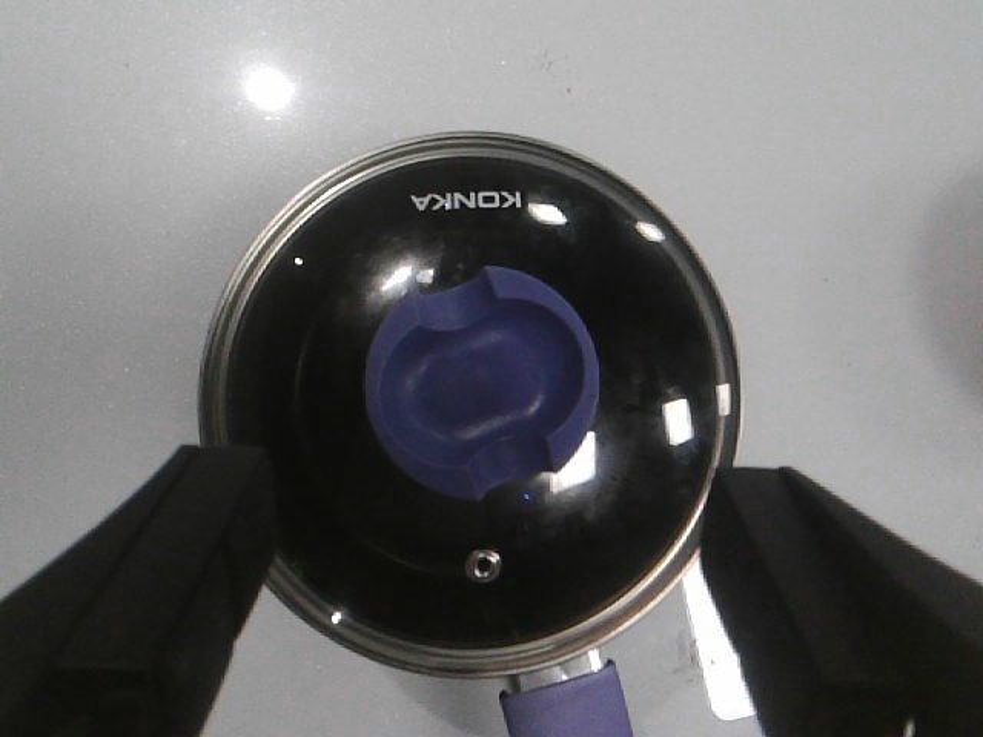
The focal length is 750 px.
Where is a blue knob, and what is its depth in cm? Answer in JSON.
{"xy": [483, 367], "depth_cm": 19.8}
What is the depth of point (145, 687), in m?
0.067
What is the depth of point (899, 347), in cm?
34.3
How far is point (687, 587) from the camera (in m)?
0.323
